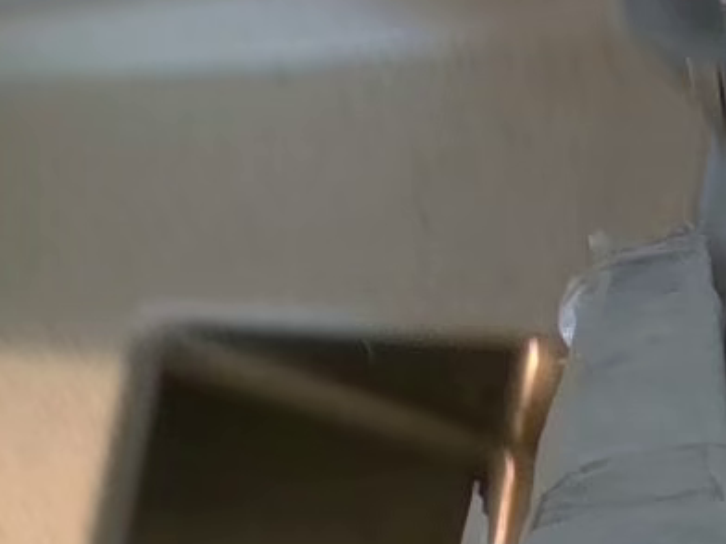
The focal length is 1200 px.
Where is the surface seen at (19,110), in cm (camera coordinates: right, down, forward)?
(-13.1, -6.3, 50.6)

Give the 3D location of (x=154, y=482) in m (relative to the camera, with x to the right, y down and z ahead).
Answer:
(-0.071, 0.074, 0.437)

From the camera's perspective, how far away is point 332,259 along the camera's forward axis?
38.8cm

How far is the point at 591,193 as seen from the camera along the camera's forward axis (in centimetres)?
33.3

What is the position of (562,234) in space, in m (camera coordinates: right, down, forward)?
(0.057, -0.011, 0.337)

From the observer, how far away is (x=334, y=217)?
391mm

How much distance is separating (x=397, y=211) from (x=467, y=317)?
4.5 centimetres

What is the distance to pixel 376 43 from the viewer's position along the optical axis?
39.3cm

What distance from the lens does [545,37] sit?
0.355m

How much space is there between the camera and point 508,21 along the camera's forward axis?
0.358 meters

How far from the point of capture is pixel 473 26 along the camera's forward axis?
0.366 metres

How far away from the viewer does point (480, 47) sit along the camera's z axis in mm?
370

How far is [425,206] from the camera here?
369 millimetres
